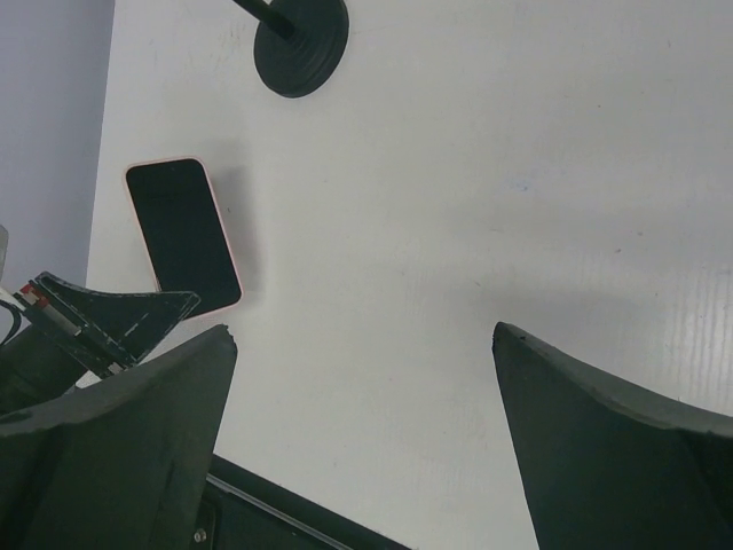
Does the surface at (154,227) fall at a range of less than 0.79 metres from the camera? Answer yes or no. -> yes
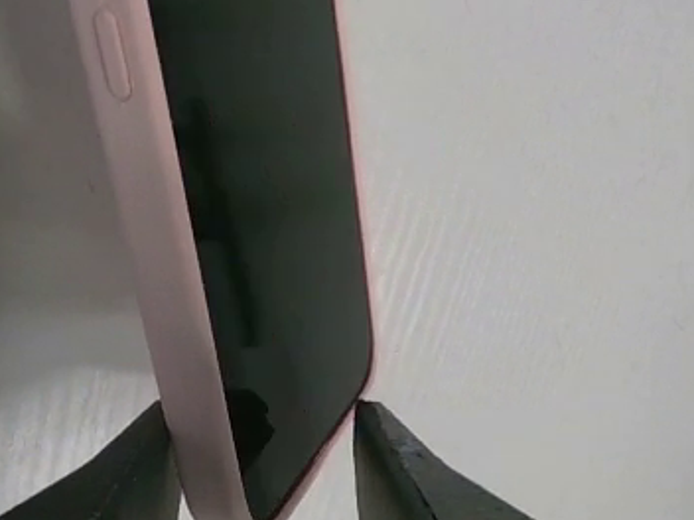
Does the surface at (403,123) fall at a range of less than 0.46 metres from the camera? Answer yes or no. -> yes
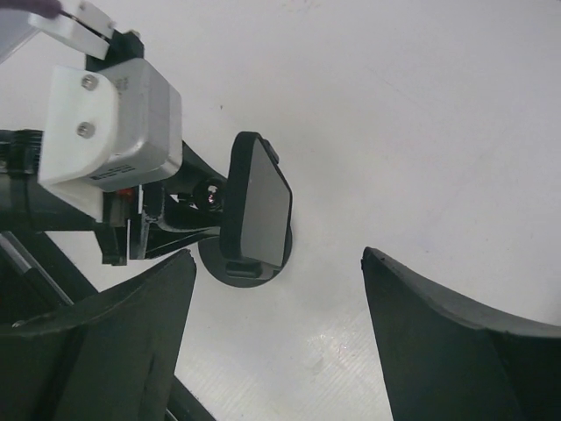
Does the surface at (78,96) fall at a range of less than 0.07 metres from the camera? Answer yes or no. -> no
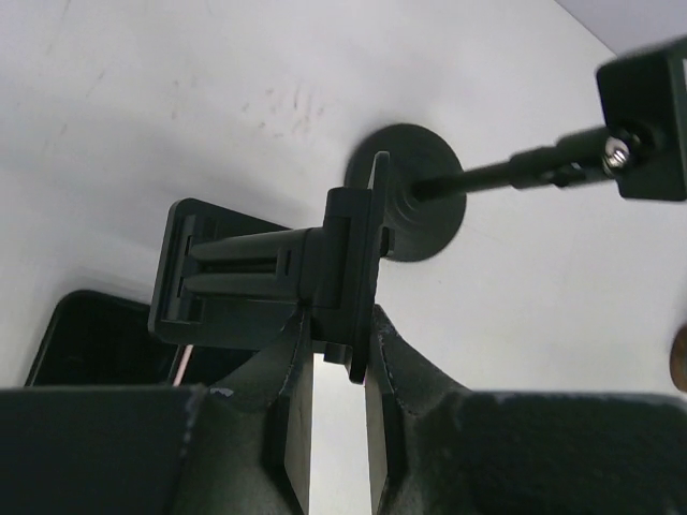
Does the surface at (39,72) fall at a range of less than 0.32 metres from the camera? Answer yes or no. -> yes
